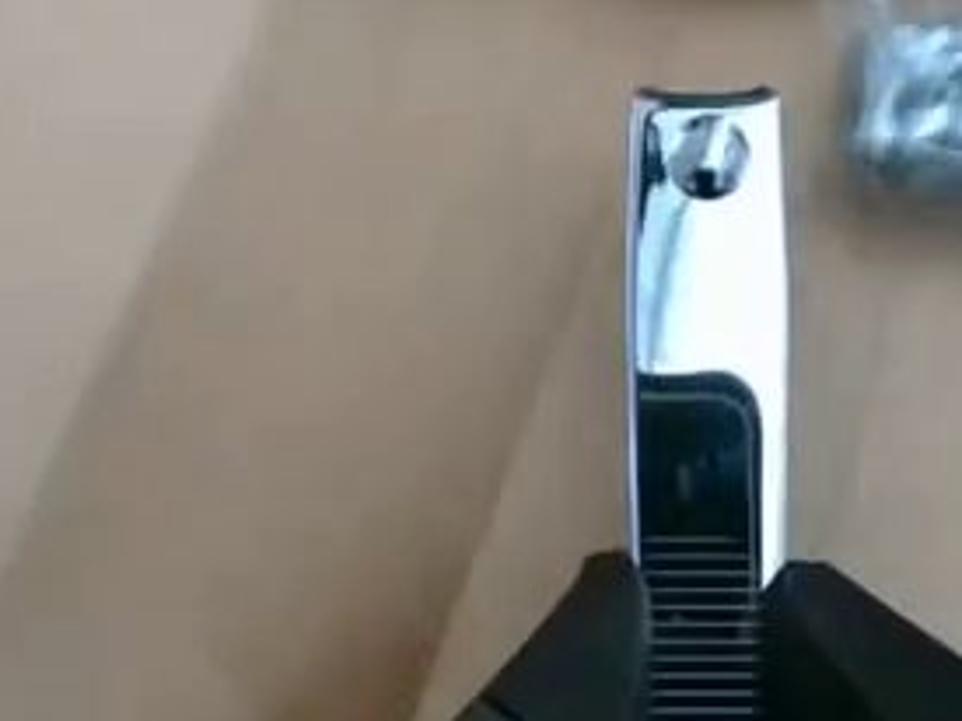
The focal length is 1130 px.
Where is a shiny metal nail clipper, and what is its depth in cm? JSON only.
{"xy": [704, 138], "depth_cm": 10.5}
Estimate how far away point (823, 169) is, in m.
0.125
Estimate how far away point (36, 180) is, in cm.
13.2
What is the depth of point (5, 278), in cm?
12.9
